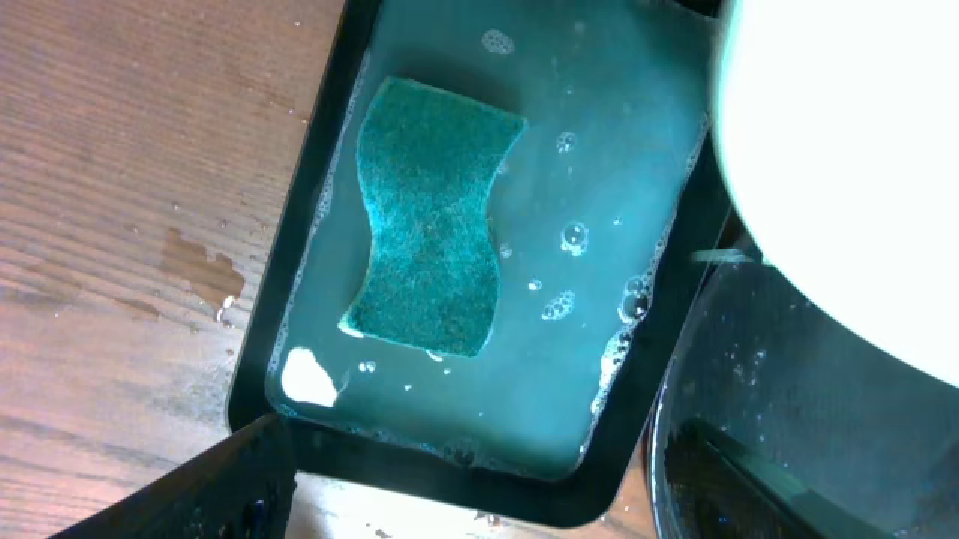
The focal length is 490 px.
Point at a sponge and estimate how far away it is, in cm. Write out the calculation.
Position in the image: (432, 217)
Edges: (408, 344), (447, 91)
Apparent size = √((447 - 408)² + (344 - 91)²) = 256 px
Real size ≈ 11.3 cm
Depth = focal length × real size / apparent size = 490 × 11.3 / 256 = 21.6 cm
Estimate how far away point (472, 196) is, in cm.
21.5
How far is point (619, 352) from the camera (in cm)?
26.3
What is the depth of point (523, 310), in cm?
25.2
